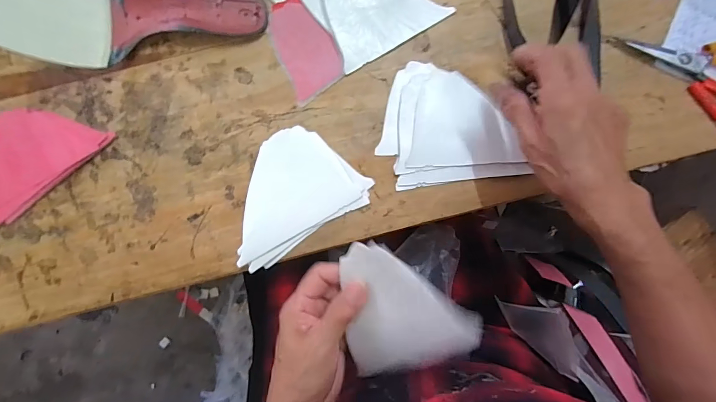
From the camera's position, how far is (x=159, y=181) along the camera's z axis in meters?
0.382

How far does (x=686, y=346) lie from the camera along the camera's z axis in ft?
0.891

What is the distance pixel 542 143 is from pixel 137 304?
108.5 centimetres

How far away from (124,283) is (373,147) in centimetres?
28.2

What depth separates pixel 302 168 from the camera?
1.254ft

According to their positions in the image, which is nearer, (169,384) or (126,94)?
(126,94)

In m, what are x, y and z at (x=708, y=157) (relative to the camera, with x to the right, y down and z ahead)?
(0.743, -0.093, 0.810)

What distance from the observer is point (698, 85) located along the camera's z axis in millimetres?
394

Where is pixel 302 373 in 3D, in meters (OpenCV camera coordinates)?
(-0.041, 0.127, 0.278)

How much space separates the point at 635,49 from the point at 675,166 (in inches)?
25.47

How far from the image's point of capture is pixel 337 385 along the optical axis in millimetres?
315

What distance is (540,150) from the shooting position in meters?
0.296

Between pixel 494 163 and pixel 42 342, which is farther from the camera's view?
pixel 42 342

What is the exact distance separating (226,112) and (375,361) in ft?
0.931

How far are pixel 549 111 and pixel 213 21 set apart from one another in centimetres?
34.0

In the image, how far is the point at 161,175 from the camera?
0.382 metres

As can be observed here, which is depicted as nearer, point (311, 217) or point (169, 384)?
point (311, 217)

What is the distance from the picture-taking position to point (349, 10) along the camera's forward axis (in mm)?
390

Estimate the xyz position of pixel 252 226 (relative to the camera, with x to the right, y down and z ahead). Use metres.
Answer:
(-0.103, 0.024, 0.363)

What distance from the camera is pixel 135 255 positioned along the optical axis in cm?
36.8

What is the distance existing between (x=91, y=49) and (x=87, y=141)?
9.4 centimetres
